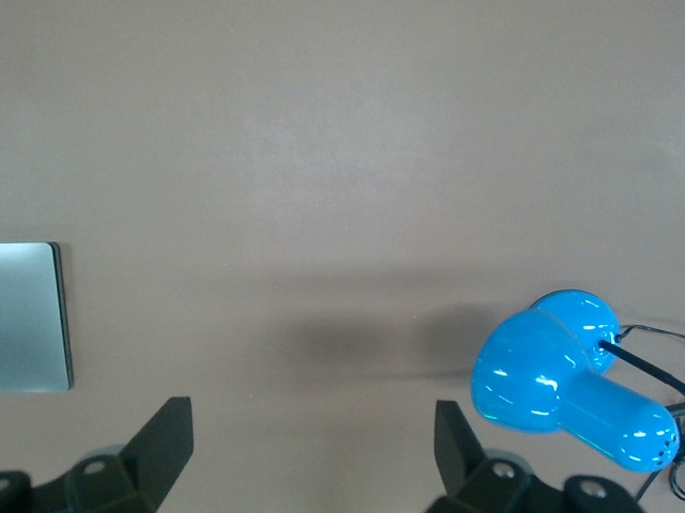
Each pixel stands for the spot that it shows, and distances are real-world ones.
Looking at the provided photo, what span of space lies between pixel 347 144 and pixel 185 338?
348 millimetres

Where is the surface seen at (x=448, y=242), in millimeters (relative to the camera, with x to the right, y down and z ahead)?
(140, -22, 561)

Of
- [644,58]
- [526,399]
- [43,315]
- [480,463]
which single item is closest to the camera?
[480,463]

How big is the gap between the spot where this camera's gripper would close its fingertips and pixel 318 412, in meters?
0.460

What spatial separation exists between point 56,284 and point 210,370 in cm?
23.8

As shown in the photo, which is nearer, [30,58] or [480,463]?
[480,463]

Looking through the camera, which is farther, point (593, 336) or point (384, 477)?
point (384, 477)

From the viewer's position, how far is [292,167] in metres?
0.548

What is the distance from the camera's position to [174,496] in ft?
2.000

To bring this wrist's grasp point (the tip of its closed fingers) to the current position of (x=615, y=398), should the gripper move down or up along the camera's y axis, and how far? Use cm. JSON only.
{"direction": "down", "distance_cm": 4.4}

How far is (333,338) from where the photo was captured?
579mm

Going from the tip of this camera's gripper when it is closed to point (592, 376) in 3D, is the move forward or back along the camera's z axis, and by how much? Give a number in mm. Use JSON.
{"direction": "forward", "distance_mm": 166}

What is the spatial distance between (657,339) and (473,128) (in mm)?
396

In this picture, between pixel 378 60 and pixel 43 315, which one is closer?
pixel 378 60

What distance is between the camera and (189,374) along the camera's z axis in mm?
586

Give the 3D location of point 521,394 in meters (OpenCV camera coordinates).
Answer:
(0.147, 0.114, 0.342)

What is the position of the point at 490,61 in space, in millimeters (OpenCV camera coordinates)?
(187, -254, 529)

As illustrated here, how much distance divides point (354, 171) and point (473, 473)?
1.561ft

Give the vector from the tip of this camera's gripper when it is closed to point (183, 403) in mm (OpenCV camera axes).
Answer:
(-49, -6, -10)

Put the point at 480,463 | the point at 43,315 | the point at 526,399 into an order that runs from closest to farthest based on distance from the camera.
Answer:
the point at 480,463 < the point at 526,399 < the point at 43,315

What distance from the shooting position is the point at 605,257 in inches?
22.18

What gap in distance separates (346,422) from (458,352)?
19.0 centimetres

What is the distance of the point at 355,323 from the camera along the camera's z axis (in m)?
0.576

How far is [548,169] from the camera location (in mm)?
548

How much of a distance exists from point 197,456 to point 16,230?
405 millimetres

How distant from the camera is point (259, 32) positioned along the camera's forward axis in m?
0.525

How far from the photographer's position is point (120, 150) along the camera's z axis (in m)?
0.545
